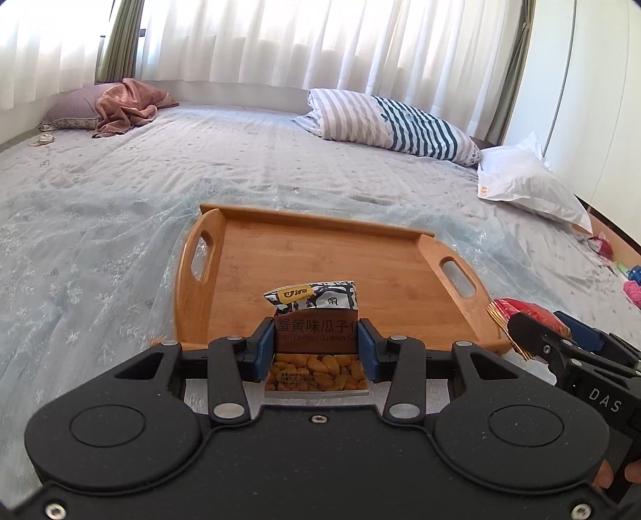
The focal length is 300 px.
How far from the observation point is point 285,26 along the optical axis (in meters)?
1.24

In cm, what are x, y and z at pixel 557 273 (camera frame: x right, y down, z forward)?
(56.1, 5.2, 53.8)

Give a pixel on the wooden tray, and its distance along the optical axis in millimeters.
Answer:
[321,256], 384 millimeters

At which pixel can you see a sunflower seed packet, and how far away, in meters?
[317,316], 0.149 meters

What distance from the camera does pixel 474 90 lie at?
1.51 metres

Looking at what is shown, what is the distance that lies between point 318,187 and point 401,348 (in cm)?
54.9

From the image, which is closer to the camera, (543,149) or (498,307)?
(498,307)

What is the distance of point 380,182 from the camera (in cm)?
76.4

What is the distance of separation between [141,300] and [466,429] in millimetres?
288

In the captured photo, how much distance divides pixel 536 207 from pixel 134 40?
6.487 feet

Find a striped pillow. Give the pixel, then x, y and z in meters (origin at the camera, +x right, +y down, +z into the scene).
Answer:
(393, 124), at (0.322, -0.557, 1.201)

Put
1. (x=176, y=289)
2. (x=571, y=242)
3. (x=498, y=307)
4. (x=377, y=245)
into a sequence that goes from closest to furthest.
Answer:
(x=498, y=307), (x=176, y=289), (x=377, y=245), (x=571, y=242)

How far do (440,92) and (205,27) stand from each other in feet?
4.58

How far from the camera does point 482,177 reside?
116.0 cm

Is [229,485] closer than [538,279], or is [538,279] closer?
[229,485]

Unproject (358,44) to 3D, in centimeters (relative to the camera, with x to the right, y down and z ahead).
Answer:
(21.2, -112.4, 133.2)

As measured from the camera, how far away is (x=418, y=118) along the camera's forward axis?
1.34 metres

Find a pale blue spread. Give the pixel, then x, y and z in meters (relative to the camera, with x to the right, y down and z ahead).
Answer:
[100, 240], at (-0.270, -0.013, 0.297)

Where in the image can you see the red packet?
[531,311]

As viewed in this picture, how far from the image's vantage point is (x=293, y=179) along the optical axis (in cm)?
62.8

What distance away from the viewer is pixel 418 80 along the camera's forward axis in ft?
4.84

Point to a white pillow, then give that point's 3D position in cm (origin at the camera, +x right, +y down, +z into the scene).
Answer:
(525, 184), at (73.8, -24.0, 86.9)

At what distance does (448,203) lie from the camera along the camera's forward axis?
76.5 centimetres
